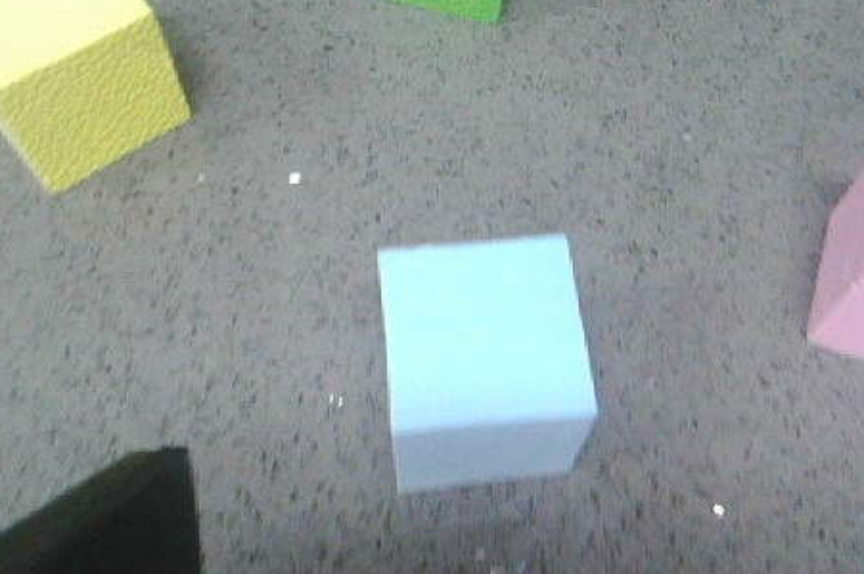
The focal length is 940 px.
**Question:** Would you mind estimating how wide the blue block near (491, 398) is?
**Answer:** 5.9 centimeters

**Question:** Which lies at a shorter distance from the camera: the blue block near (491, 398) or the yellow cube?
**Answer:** The blue block

